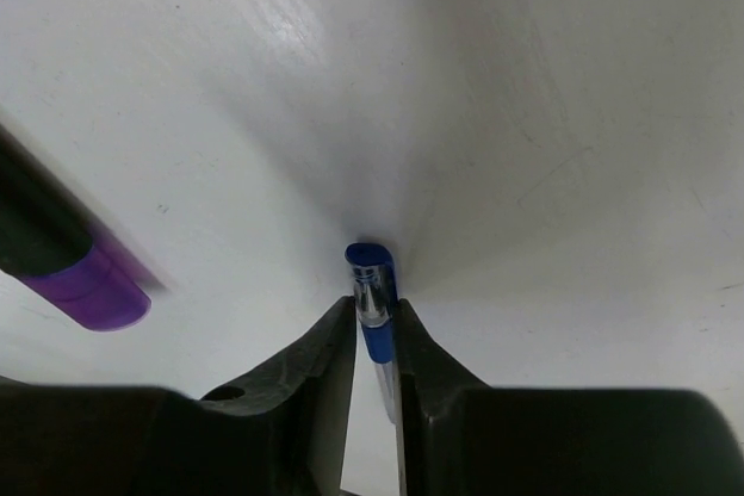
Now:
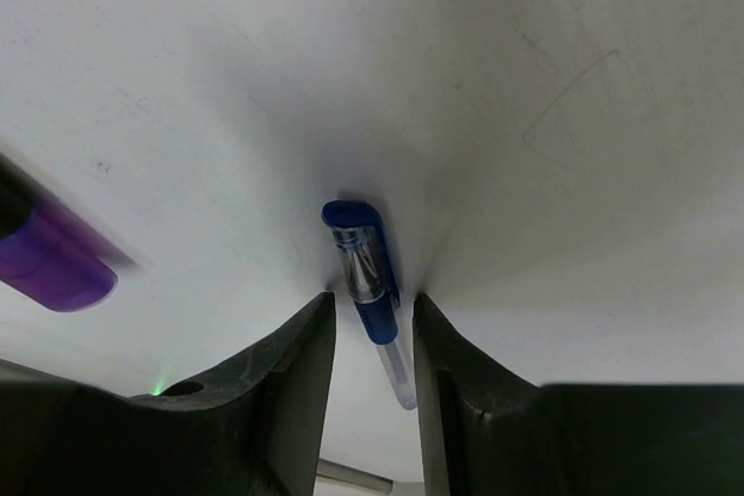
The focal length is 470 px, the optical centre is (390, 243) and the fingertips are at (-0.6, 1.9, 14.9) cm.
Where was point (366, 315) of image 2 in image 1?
[371, 338]
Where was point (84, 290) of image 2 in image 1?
[123, 313]
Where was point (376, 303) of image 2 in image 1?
[380, 327]
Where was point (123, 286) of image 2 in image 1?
[154, 309]
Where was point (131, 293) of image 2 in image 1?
[157, 314]
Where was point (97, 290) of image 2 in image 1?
[134, 313]
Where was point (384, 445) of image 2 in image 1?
[363, 461]
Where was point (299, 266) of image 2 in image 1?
[317, 291]
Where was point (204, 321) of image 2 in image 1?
[216, 339]
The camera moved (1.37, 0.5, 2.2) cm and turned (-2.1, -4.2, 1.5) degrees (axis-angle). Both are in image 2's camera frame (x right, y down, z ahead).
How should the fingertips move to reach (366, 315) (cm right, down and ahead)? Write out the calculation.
Match in image 1: (371, 338)
Lens distortion: small
Without the rotation = (371, 338) rotated by (2.1, 4.2, -1.5) degrees = (408, 320)
Disparity in x = 408 − 366 = 42 px
Pixels from centre = 408 − 390 = 18 px
Depth = (focal length × move right − pixels from centre × move ahead) ÷ disparity = (470 × 1.37 − 18 × 2.2) ÷ 42 = (643.9 − 39.6) ÷ 42 = 604.3 ÷ 42 = 14.4 cm
Right of the camera = (x − centre x) × depth ÷ focal length = (366 − 390) × 14.4 ÷ 470 = -0.7 cm
Down from the camera = (y − centre y) × depth ÷ focal length = (315 − 243) × 14.4 ÷ 470 = 2.2 cm
From the fingertips = (right, down, depth) − fingertips = (-0.7, 2.2, 14.4) − (-0.6, 1.9, 14.9) = (-0.1, 0.3, -0.5) cm
Is that point where the fingertips would close? yes
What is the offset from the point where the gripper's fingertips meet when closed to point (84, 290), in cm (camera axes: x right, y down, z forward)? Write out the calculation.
Match in image 1: (123, 313)
Lens distortion: small
Without the rotation = (123, 313) rotated by (2.1, 4.2, -1.5) degrees = (170, 299)
Disparity in x = 170 − 84 = 86 px
Pixels from centre = 170 − 390 = -220 px
Depth = (focal length × move right − pixels from centre × move ahead) ÷ disparity = (470 × 1.37 − (-220) × 2.2) ÷ 86 = (643.9 − (-484)) ÷ 86 = 1127.9 ÷ 86 = 13.1 cm
Right of the camera ≈ -8.7 cm
Down from the camera ≈ 1.3 cm
From the fingertips = (right, down, depth) − fingertips = (-8.7, 1.3, 13.1) − (-0.6, 1.9, 14.9) = (-8.1, -0.6, -1.8) cm
Is that point where the fingertips would close? no
